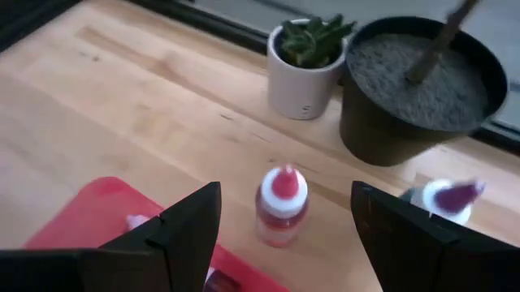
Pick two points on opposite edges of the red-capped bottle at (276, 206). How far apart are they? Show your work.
Actual size ≈ 3.2 cm
Edge pixels: (256, 206), (307, 206)
Size in pixels = 307 - 256 = 51 px
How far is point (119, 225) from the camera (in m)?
0.22
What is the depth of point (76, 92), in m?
0.31
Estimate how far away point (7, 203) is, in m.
0.24
